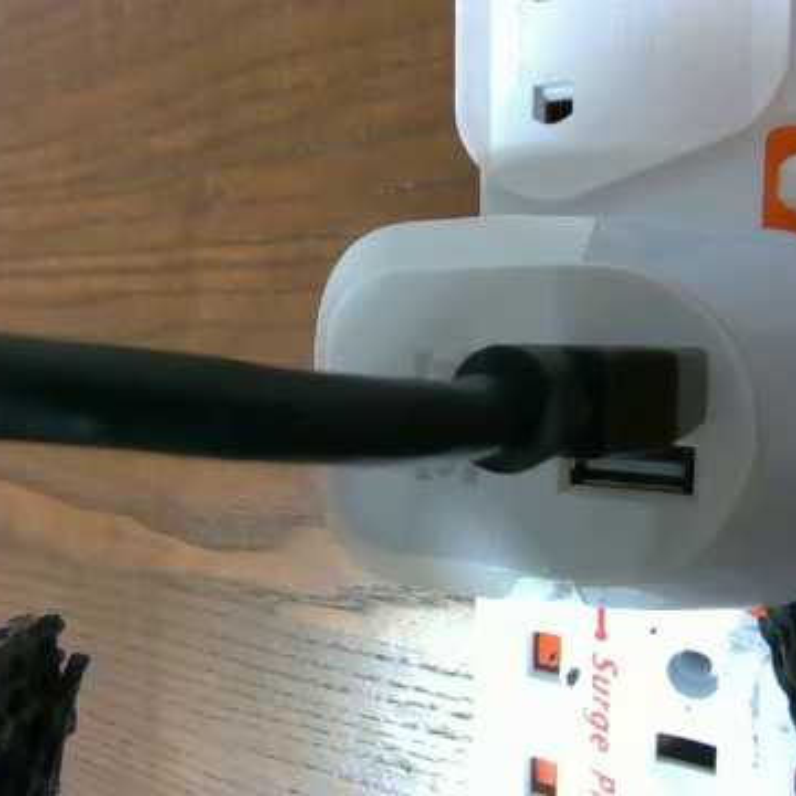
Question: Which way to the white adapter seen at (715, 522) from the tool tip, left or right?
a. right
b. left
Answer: a

